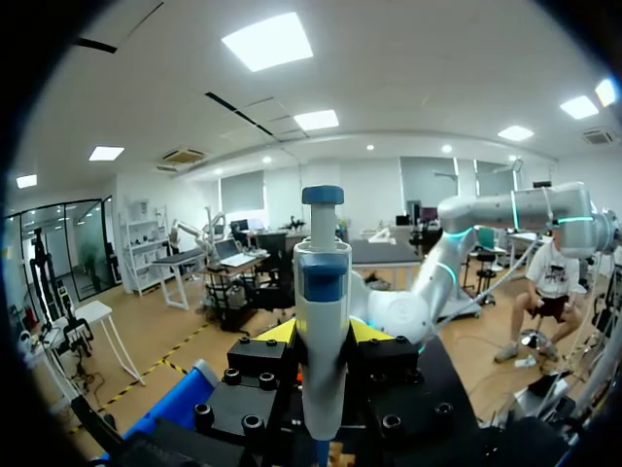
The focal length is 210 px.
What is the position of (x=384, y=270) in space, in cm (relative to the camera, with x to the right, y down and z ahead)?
(117.3, 50.6, 368.1)

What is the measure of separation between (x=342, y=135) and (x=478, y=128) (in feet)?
8.446

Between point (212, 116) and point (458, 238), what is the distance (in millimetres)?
2890

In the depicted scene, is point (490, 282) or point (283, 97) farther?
point (490, 282)

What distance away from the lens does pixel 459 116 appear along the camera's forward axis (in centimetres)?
215.5

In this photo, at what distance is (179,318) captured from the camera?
222.6 cm

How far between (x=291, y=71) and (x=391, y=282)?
3.147 m

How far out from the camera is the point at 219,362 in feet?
4.909

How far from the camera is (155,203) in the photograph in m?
3.641

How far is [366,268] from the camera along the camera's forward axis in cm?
175.6

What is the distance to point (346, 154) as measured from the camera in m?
4.602

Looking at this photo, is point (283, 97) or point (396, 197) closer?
point (283, 97)

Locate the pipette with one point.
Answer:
(321,292)

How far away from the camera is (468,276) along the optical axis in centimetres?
292.4

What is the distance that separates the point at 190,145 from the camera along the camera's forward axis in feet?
9.107

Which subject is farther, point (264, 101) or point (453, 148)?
point (453, 148)

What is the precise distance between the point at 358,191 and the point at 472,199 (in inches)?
188.73

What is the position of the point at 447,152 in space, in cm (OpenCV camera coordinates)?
(311.2, -224.6, 402.9)
